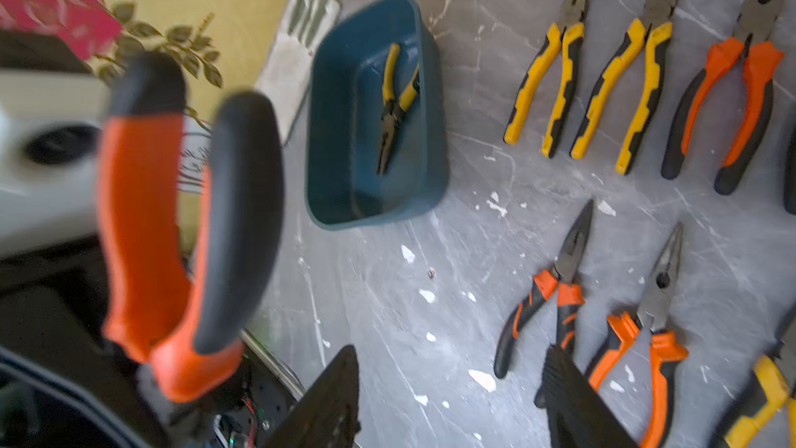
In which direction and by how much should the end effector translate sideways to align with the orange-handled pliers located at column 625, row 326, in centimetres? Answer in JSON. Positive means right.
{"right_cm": 13.3}

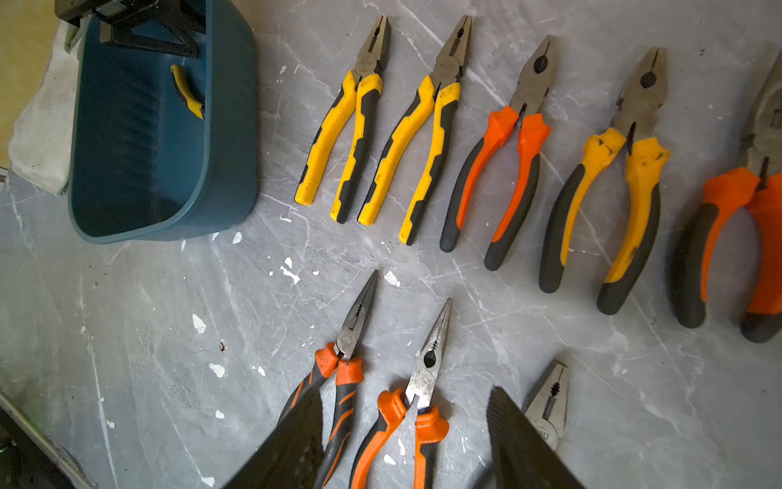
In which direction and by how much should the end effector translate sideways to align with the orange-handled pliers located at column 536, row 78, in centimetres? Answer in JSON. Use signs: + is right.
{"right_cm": 9.8}

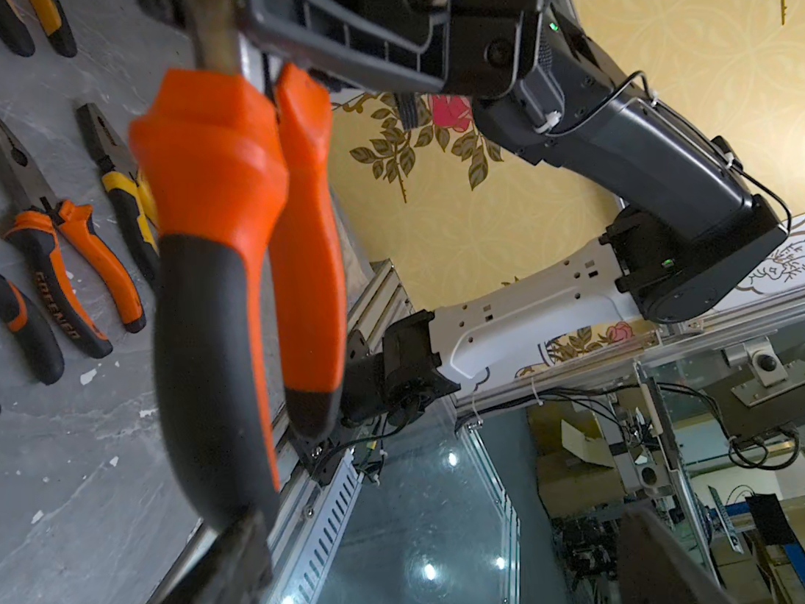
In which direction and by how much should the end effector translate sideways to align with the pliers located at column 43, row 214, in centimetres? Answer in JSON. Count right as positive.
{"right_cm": -25.0}

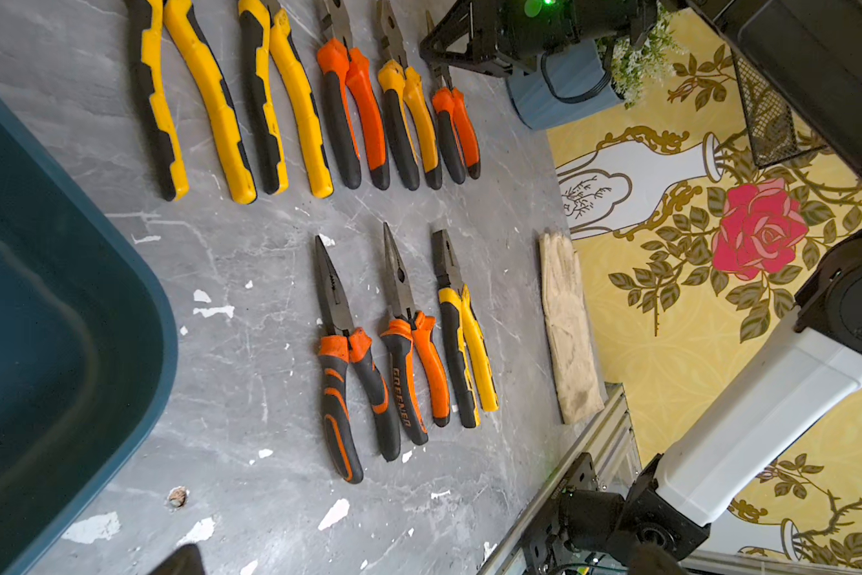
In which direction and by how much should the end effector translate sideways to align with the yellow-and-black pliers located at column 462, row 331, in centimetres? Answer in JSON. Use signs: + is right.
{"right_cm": 4.8}

